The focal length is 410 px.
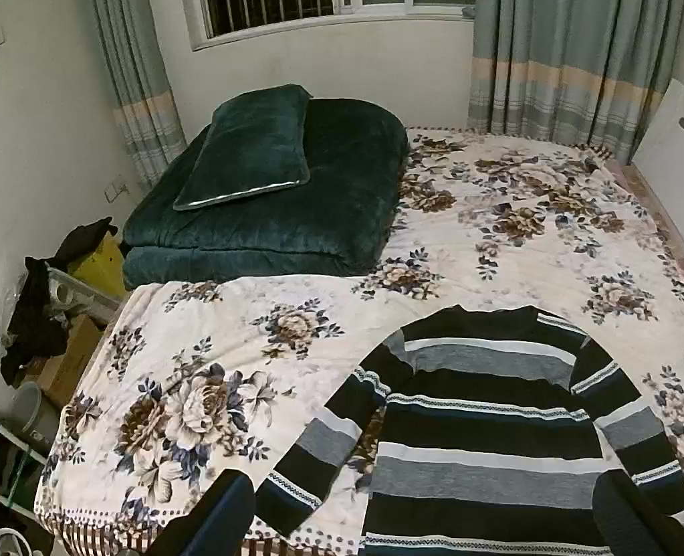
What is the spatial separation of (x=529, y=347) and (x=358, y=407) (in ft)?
1.264

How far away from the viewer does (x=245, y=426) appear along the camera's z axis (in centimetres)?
76.7

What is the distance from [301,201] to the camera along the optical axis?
3.463 feet

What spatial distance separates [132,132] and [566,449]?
90.56 inches

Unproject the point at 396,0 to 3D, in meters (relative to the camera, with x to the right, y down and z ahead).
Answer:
(0.163, -1.265, 1.515)

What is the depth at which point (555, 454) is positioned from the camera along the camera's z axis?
616 millimetres

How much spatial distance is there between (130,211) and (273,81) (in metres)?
1.049

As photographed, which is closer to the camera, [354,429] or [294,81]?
[354,429]

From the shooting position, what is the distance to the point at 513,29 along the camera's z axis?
129.4cm

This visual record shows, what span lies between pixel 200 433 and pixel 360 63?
1.597 m

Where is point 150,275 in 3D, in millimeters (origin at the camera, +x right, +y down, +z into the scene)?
(-590, -27, 1154)

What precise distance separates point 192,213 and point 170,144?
110.9 cm

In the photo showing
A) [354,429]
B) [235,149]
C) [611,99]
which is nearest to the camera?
[354,429]

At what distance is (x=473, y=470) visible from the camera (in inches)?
24.67

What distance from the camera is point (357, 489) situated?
0.642 meters

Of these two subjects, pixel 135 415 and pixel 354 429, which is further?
pixel 135 415

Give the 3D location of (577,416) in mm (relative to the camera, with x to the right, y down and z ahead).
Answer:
(454, 261, 658)

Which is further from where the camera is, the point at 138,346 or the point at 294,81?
the point at 294,81

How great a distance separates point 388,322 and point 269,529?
0.509 m

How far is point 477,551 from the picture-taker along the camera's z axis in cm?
51.9

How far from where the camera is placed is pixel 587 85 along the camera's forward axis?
4.466 feet

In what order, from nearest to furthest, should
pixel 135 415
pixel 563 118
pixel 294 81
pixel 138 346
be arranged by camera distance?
pixel 135 415 < pixel 138 346 < pixel 563 118 < pixel 294 81

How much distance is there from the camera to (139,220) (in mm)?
1172
